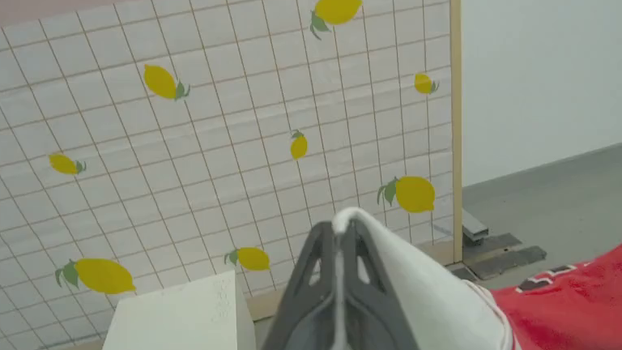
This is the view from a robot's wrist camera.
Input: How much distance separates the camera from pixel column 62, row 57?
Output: approx. 56.2 cm
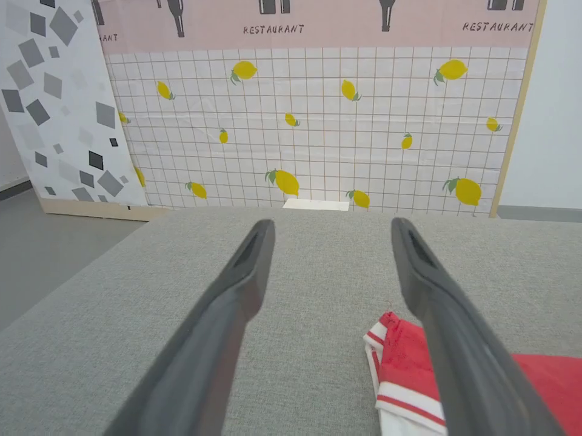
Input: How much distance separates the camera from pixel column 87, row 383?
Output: approx. 25.0 cm
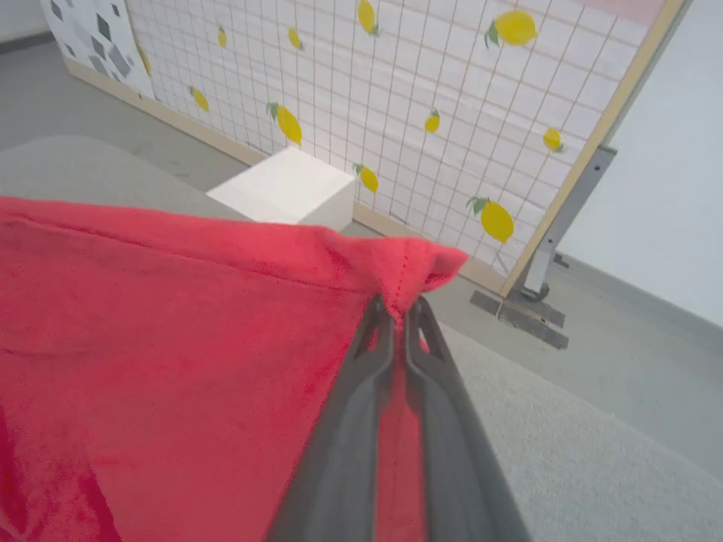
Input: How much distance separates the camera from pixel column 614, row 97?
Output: approx. 56.7 cm
